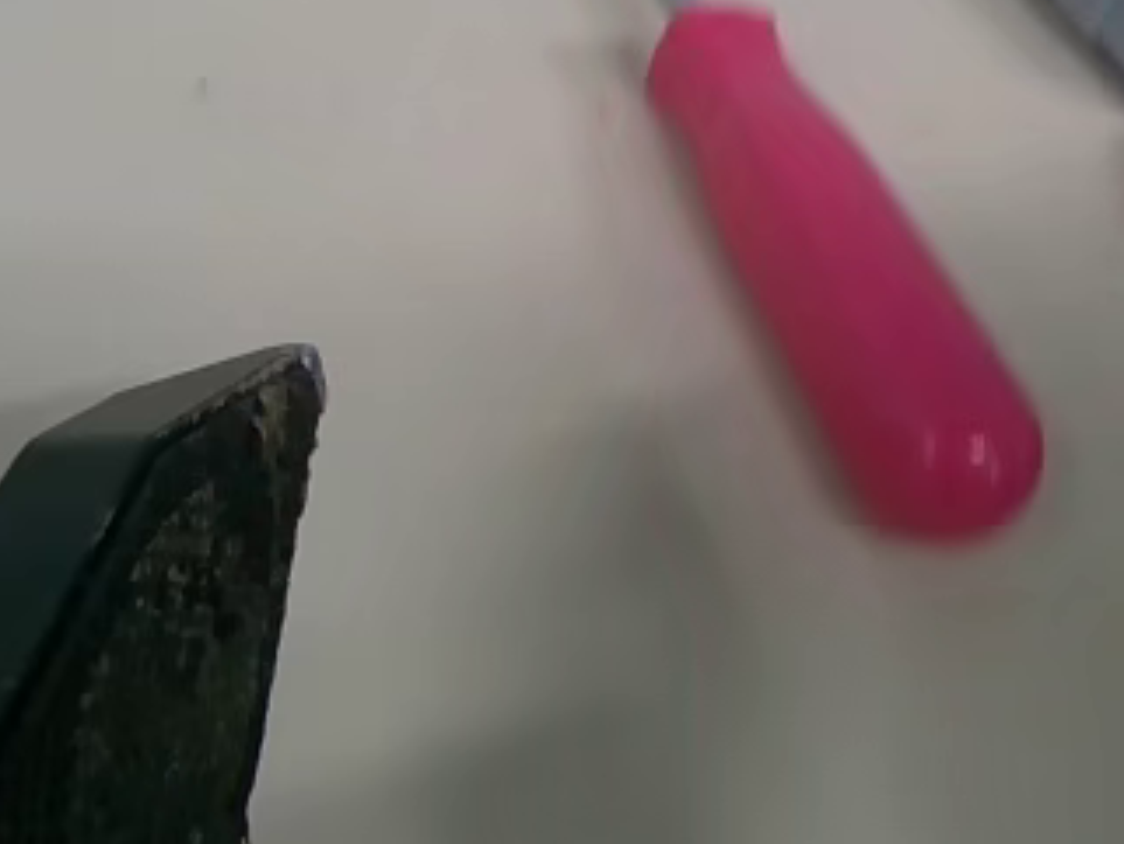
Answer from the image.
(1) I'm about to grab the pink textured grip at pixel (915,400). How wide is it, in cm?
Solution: about 2 cm
